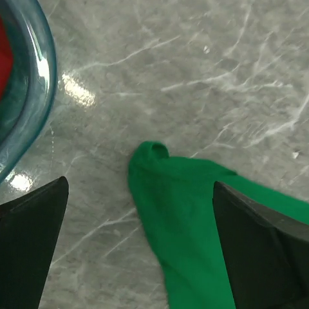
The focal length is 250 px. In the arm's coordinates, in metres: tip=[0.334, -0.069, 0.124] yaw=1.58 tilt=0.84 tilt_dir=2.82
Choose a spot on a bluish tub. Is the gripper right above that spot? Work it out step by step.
Bluish tub: at (41, 70)
Spot straight below the gripper: (106, 163)
Offset right in the picture ≈ -0.054 m
Offset up in the picture ≈ 0.068 m
Picture right, in the arm's axes = (cos(yaw), sin(yaw)) = (cos(1.58), sin(1.58)) = (-0.009, 1.000)
Picture up, in the arm's axes = (-sin(yaw), cos(yaw)) = (-1.000, -0.009)
Move = offset right · picture right + offset up · picture up = -0.054 · (-0.009, 1.000) + 0.068 · (-1.000, -0.009) = (-0.068, -0.055) m
New position = tip + move = (0.334, -0.069) + (-0.068, -0.055) = (0.266, -0.124) m
Distance to move = √((-0.068)² + (-0.055)²) = 0.087 m
Lined up (within 0.02 m)? 0.087 ≥ 0.02, so no
